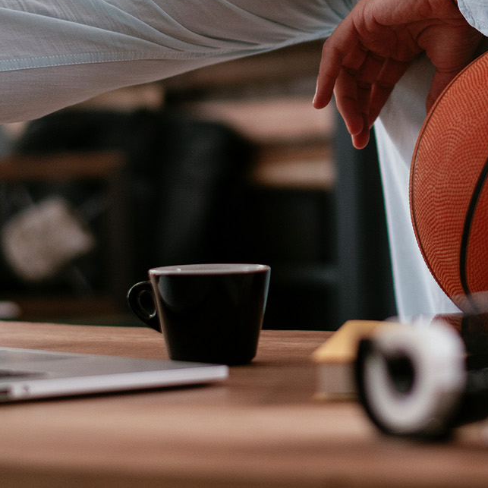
the black coffee mug at [205, 310] real width:
0.07 m.
the black coffee mug at [205, 310] longest visible dimension:
0.09 m.
the black coffee mug at [205, 310] depth value:
1.23 m.
